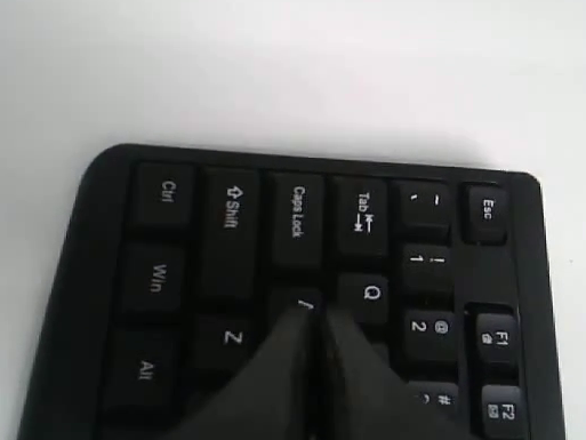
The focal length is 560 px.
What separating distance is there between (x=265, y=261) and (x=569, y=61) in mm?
142

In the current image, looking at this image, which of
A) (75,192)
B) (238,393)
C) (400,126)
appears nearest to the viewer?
(238,393)

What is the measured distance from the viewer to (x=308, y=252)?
0.16m

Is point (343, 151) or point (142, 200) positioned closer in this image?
point (142, 200)

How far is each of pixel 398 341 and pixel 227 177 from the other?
0.07 m

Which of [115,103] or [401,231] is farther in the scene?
[115,103]

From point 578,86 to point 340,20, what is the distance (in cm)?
9.2

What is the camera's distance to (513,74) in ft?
0.68

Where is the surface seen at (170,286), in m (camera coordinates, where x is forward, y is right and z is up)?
(0.153, -0.033, -0.018)

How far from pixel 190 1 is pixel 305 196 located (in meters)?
0.09

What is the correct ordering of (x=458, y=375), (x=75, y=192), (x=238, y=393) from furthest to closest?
1. (x=75, y=192)
2. (x=458, y=375)
3. (x=238, y=393)

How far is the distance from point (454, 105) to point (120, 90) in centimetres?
11.5

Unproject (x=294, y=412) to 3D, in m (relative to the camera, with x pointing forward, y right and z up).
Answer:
(0.074, 0.000, -0.025)

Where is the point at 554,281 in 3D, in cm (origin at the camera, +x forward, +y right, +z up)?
(18.7, 8.7, -2.1)

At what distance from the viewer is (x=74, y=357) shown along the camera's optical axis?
149mm

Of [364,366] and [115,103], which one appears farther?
[115,103]

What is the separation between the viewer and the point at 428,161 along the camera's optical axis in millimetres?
193

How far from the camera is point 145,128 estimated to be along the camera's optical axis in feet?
0.60

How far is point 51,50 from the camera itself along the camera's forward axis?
0.19 metres

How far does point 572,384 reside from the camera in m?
0.18

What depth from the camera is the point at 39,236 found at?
0.17 m

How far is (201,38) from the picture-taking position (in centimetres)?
19.6

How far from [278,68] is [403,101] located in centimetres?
4.6
